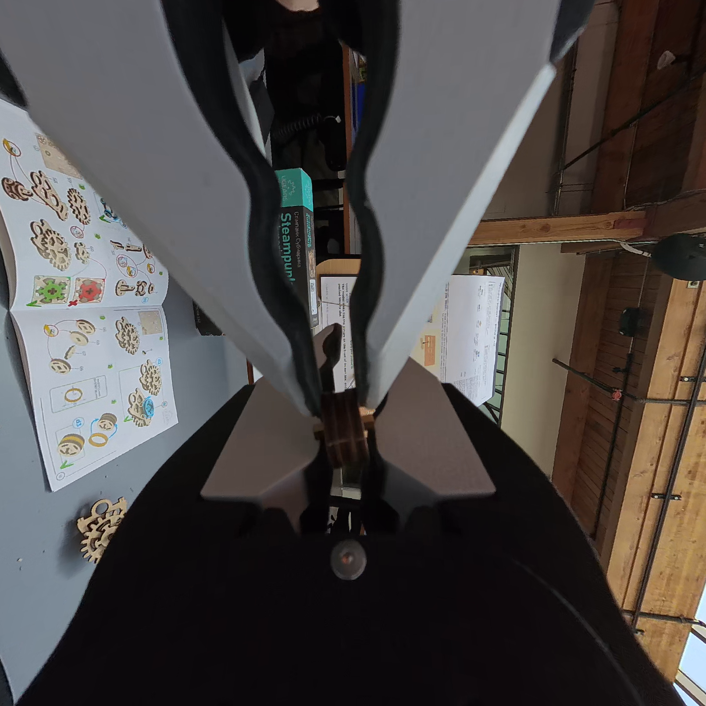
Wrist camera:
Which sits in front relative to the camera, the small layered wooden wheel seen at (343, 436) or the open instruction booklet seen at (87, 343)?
The small layered wooden wheel.
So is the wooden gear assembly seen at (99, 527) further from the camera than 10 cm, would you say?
Yep.
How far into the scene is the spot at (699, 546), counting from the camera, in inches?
114.5 in.
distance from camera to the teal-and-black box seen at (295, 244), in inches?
14.3 in.
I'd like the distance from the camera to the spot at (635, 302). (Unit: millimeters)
3198 mm.
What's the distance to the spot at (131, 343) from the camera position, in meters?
0.319 m.
